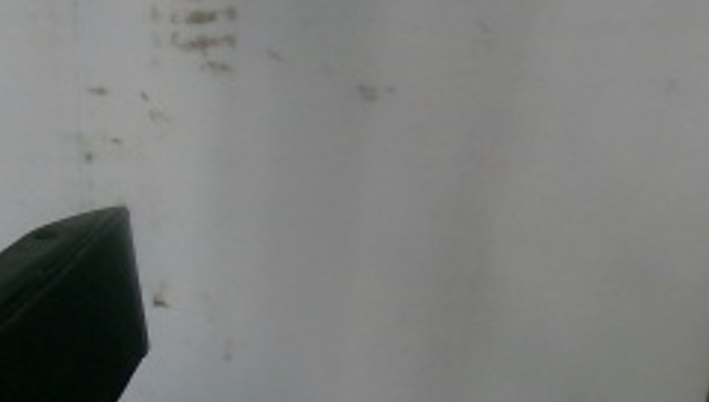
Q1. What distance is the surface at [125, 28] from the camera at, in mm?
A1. About 294 mm from the camera.

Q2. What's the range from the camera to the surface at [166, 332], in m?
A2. That's 0.321 m.

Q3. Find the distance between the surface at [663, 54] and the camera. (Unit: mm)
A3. Approximately 250 mm.

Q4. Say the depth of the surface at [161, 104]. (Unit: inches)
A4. The surface at [161, 104] sits about 11.7 in away.

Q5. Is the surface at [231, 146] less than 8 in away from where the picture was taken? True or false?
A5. false

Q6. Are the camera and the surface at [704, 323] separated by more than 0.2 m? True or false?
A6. true

